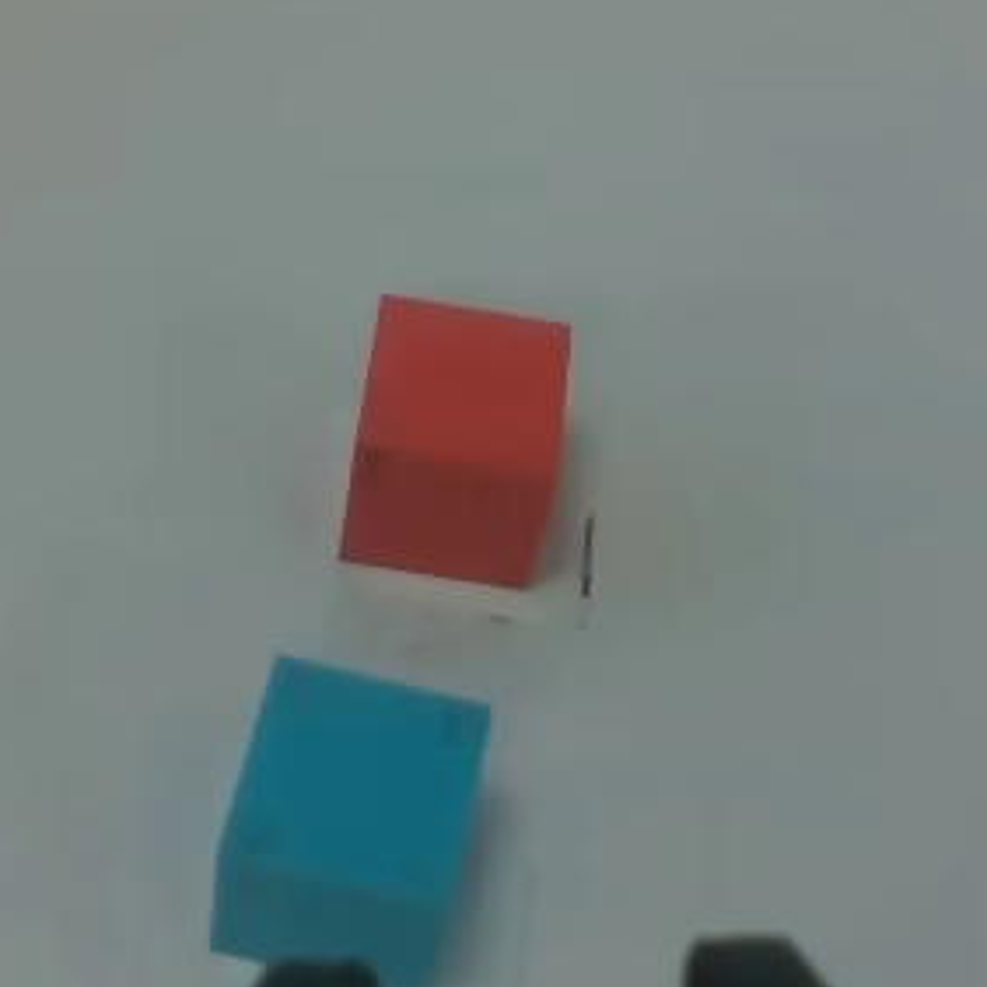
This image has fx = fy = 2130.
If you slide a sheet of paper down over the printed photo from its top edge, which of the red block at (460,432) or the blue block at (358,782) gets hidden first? the red block
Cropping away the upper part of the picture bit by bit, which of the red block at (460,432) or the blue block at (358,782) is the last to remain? the blue block
